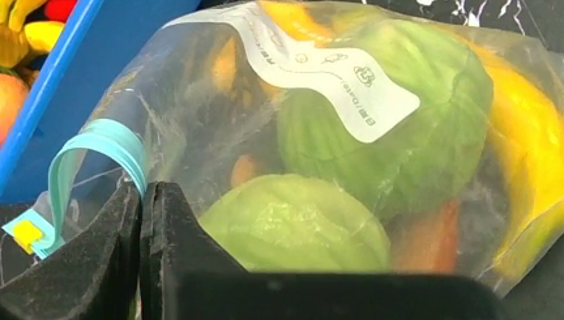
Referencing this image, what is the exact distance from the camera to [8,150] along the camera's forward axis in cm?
35.9

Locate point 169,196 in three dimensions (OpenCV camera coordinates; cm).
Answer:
(-2.7, 0.9, 13.3)

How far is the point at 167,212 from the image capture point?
121 millimetres

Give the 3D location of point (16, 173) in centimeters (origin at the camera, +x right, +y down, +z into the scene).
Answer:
(-18.9, 1.0, 37.9)

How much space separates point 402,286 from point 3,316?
2.8 cm

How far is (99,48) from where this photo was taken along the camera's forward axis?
0.39 meters

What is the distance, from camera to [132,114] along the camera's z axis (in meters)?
0.16

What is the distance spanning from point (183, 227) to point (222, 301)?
0.08 metres

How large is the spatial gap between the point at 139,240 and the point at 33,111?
27.3cm

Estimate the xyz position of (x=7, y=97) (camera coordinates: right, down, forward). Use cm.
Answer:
(-24.1, -5.5, 46.3)

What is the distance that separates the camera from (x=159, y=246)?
0.331 ft

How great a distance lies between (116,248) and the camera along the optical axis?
0.10 metres

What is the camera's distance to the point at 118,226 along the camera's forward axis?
0.360 ft

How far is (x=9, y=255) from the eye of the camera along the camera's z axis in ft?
1.75

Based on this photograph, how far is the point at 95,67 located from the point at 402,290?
1.283 feet

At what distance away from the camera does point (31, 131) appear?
36.3 centimetres
